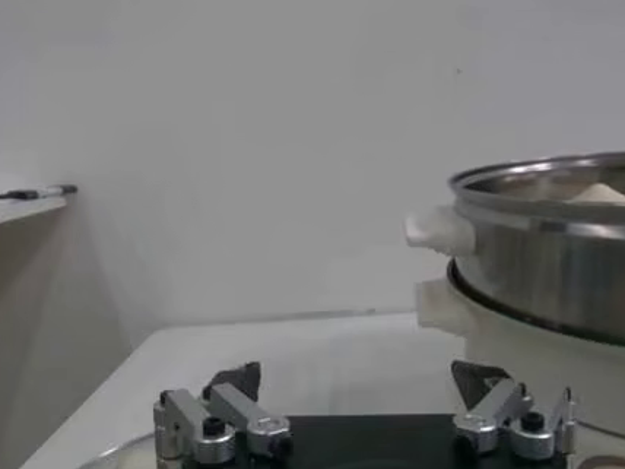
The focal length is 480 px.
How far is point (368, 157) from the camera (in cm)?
64.3
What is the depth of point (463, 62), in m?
0.603
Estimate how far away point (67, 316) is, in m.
0.722
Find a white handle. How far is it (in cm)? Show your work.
Pixel: (437, 230)
Edge pixels: (405, 231), (473, 231)
Size in pixels = 473 - 405 = 68 px
Actual size ≈ 4.6 cm
Depth = focal length * actual size / size in pixels = 480 * 4.6 / 68 = 32.5 cm
